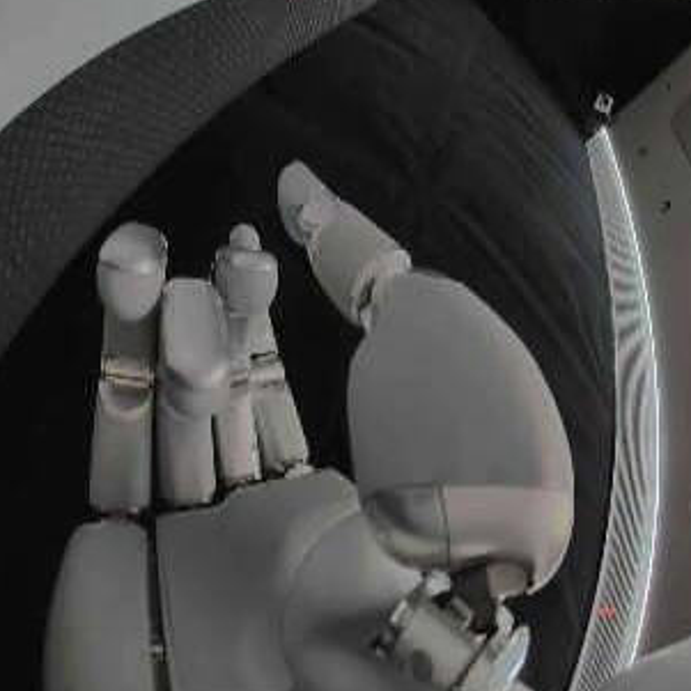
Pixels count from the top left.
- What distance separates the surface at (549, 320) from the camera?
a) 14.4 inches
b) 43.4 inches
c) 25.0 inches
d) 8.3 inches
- b
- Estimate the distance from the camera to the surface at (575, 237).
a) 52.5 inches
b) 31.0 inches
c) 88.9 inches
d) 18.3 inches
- a
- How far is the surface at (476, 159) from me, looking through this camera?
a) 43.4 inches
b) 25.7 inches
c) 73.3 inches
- a
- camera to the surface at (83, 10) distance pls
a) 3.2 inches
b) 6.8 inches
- a
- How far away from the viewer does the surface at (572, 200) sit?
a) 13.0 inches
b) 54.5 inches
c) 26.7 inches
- b
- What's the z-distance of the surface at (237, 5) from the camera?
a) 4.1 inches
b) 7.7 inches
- b
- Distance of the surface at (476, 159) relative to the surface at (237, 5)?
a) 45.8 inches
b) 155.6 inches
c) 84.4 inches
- a
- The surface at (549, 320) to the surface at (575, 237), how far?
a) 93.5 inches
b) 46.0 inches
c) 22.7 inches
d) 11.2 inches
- c
